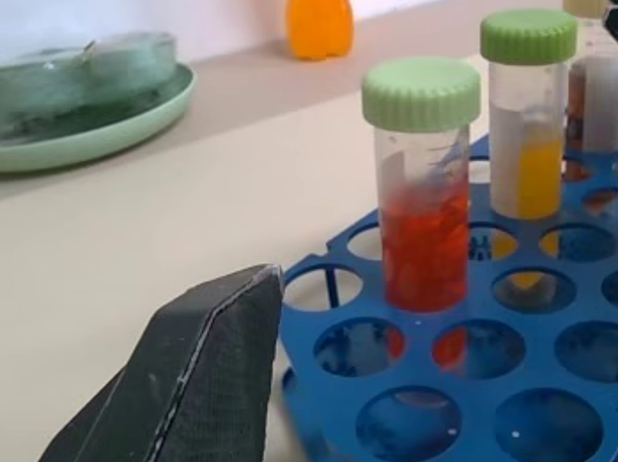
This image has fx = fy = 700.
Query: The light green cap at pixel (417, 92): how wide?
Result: 32 mm
